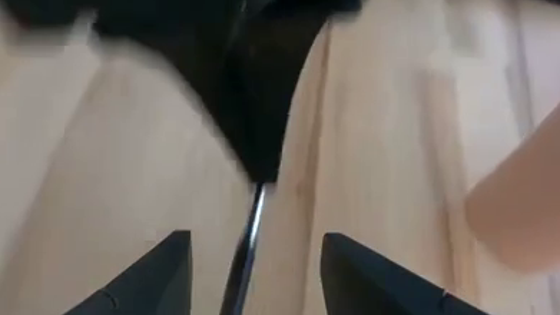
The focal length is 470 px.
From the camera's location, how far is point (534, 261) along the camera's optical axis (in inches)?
10.22

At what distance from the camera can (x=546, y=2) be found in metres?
0.441

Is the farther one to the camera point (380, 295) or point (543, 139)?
point (543, 139)

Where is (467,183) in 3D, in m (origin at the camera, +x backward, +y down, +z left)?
(-0.293, 0.017, -0.111)

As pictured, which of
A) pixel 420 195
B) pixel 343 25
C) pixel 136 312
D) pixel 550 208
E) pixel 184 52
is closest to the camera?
pixel 136 312

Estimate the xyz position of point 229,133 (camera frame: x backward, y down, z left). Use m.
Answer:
(-0.153, -0.008, 0.017)

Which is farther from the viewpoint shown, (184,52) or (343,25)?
(343,25)

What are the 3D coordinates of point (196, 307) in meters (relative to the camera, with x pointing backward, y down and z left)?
(-0.204, 0.068, 0.038)

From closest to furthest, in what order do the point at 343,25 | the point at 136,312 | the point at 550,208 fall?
the point at 136,312 < the point at 550,208 < the point at 343,25

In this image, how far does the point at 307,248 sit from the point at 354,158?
0.069m

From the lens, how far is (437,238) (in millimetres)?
263

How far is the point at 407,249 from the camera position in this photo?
253 mm

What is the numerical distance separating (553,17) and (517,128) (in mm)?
153

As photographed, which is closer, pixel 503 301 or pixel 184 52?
pixel 184 52

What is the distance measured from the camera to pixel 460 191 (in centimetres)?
28.8

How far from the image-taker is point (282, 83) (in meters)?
0.141

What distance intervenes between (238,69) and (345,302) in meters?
0.076

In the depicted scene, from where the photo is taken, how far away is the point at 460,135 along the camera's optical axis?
0.315 meters

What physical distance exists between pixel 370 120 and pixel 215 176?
0.362 ft

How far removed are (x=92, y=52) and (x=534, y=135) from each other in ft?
0.806

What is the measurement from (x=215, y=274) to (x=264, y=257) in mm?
26

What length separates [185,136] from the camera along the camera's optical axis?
0.256 meters

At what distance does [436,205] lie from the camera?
27.6 centimetres
